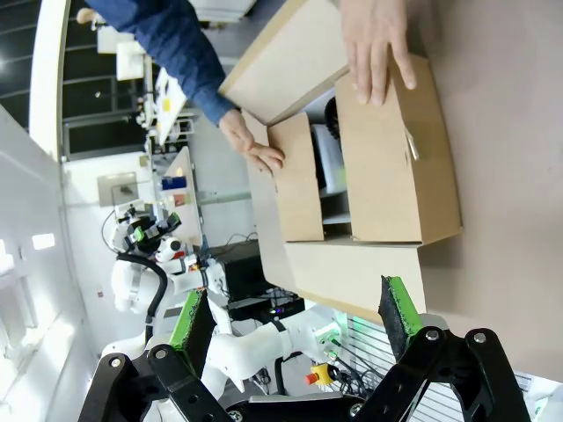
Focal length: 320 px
- Estimate the camera's range to the box at 396,185. Round it.
- 0.4 meters.
- What is the distance between point 13,287 and the box at 396,185, measured point to point? Round it.
- 3.3 meters.
- Determine whether point 142,145 is located at a distance greater than 9.1 meters from the camera. Reply YES or NO.
- NO.
- Where along the depth axis is point 123,107, counting from the camera? Round it.
- 4.5 meters.
- So how far is point 51,221 from point 315,40? Round it.
- 4.4 meters.
- What is the depth separation between point 351,354 and point 13,287, the farther of the two? Round it.
- 1.3 meters.
